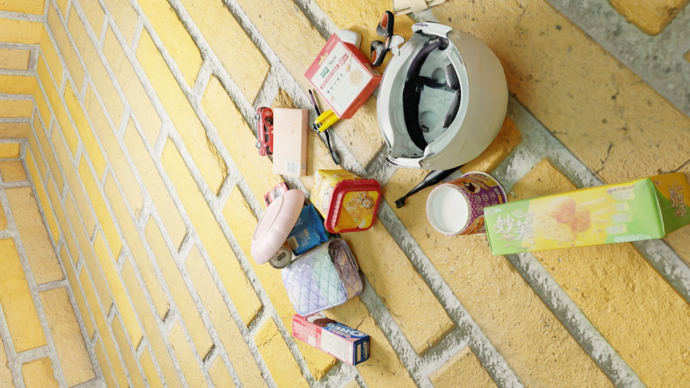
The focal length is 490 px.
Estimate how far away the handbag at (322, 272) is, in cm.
110.7
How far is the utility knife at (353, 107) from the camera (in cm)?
102.8
